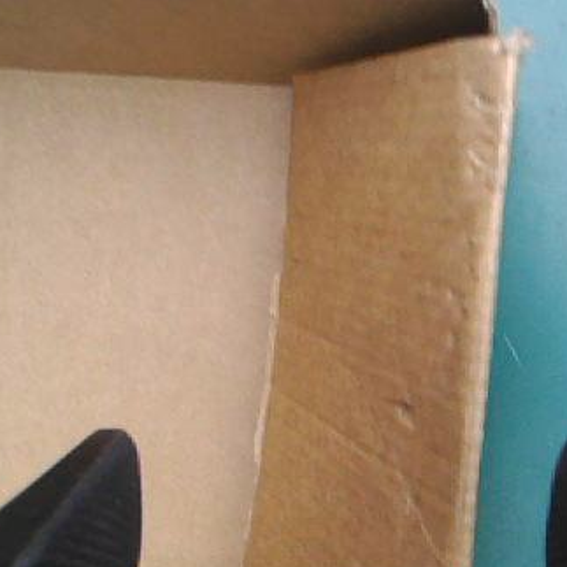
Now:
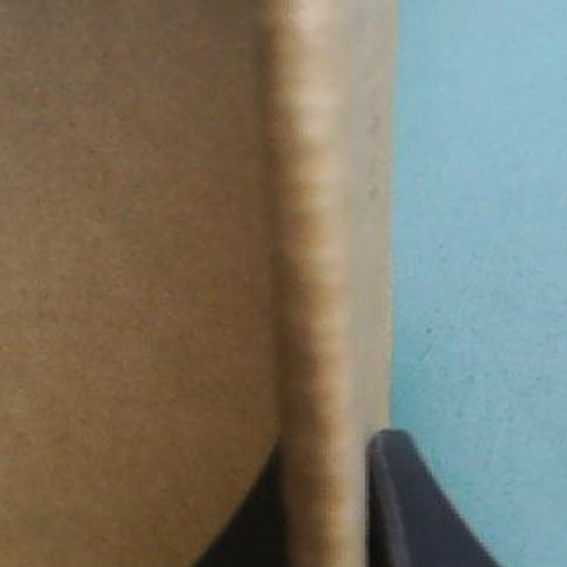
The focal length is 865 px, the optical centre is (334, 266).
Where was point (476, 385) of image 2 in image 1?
[553, 240]
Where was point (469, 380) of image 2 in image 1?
[542, 235]
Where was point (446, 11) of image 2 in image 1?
out of view
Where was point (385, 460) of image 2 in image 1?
on the gripper
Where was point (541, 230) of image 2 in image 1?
out of view
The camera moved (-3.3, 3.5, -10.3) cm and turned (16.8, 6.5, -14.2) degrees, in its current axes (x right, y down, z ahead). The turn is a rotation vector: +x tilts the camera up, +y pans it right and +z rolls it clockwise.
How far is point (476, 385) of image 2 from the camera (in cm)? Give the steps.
Same point in image 1: (553, 240)
Lens distortion: small
With the camera's turn undone = (553, 240) rotated by (-16.8, -6.5, 14.2) degrees = (426, 539)
Parallax in y = 539 - 385 = 154 px
Pixels from centre = 539 - 266 = 273 px
Depth = (focal length * move down - pixels from centre * move ahead) / parallax = (865 * 3.5 - 273 * (-10.3)) / 154 = (3027.5 - (-2811.9)) / 154 = 5839.4 / 154 = 37.9 cm
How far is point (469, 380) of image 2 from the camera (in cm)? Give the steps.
Same point in image 1: (542, 235)
Lens distortion: small
With the camera's turn undone = (542, 235) rotated by (-16.8, -6.5, 14.2) degrees = (416, 531)
Parallax in y = 531 - 380 = 151 px
Pixels from centre = 531 - 266 = 265 px
Depth = (focal length * move down - pixels from centre * move ahead) / parallax = (865 * 3.5 - 265 * (-10.3)) / 151 = (3027.5 - (-2729.5)) / 151 = 5757 / 151 = 38.1 cm
